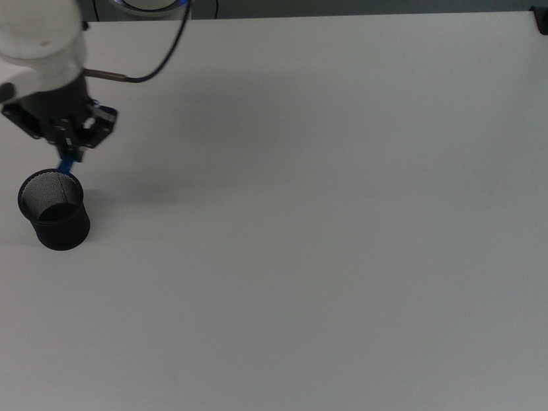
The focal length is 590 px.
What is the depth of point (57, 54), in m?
0.534
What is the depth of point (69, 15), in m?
0.521
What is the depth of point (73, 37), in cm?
53.9
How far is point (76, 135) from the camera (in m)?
0.684
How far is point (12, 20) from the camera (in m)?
0.484
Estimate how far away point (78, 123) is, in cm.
66.8
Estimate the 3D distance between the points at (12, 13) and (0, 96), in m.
0.095
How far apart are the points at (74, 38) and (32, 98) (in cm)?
8.6
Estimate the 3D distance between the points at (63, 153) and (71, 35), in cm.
22.6
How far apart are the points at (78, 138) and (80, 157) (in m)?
0.053
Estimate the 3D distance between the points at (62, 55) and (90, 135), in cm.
16.4
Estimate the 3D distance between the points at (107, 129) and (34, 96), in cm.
10.1
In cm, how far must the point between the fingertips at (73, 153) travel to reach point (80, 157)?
1.9
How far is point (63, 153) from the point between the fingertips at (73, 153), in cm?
1.9
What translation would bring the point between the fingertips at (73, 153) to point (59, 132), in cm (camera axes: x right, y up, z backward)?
-0.7, 2.0, 4.1
